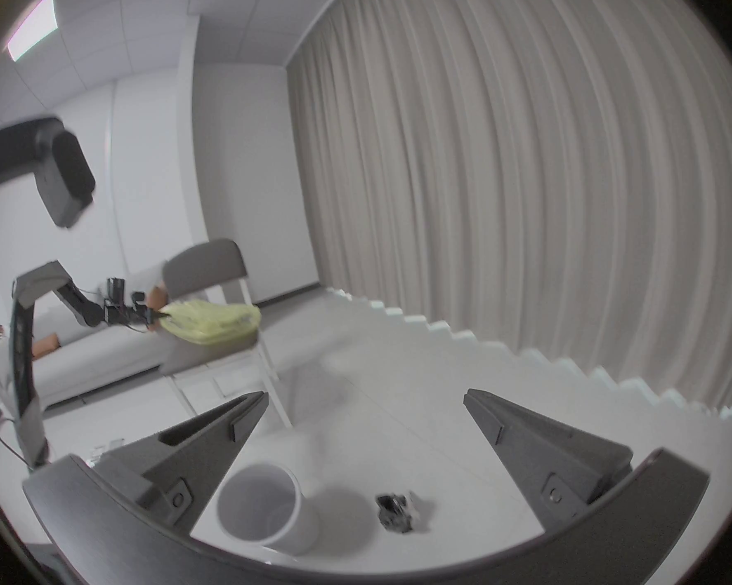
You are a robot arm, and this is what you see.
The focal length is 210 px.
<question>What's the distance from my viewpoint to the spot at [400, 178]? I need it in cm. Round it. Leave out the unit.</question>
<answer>126</answer>
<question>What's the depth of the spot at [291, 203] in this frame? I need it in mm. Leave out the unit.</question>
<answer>2289</answer>
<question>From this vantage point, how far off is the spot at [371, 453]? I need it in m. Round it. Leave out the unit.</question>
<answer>0.66</answer>
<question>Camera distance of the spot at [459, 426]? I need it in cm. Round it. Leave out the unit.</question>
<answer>69</answer>
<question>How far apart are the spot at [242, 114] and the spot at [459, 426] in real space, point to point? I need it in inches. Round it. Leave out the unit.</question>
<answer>124</answer>
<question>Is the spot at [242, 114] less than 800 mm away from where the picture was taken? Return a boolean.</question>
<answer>false</answer>
